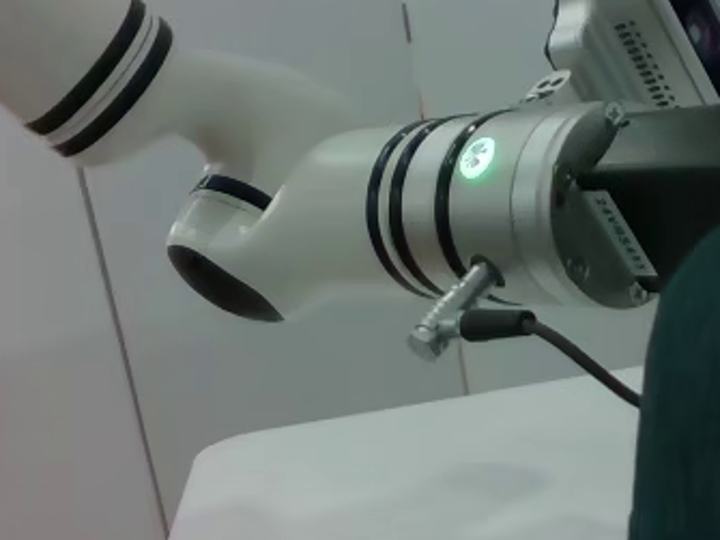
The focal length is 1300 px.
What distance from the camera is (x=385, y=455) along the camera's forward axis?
60.8cm

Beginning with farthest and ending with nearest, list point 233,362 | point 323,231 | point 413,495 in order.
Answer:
point 233,362 → point 413,495 → point 323,231

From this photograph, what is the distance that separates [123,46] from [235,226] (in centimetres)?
6.4

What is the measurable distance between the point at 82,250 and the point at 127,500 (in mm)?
277

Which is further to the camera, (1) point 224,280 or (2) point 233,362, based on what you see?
(2) point 233,362

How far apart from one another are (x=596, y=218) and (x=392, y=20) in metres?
1.082

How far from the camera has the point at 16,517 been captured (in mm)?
1434

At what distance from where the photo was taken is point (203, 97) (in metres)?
0.414

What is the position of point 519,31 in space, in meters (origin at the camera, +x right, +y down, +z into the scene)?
(0.159, -0.239, 1.297)

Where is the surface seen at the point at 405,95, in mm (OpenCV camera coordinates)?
(48, -184, 1379)

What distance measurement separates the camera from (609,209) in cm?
30.2

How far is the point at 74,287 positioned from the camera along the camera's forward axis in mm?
1367

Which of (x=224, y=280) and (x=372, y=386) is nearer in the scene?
(x=224, y=280)

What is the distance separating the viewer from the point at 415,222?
0.344 metres

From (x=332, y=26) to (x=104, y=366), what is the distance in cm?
42.4

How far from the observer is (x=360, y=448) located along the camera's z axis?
2.031 ft

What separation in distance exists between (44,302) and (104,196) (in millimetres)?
126

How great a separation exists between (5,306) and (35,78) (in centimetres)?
101.5

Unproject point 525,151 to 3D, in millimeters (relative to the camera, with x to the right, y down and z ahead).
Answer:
(40, -29, 312)

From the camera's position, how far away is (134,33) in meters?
0.401

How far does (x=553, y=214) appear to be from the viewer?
0.301 m

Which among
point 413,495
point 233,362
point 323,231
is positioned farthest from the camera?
point 233,362

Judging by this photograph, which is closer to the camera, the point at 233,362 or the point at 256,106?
the point at 256,106
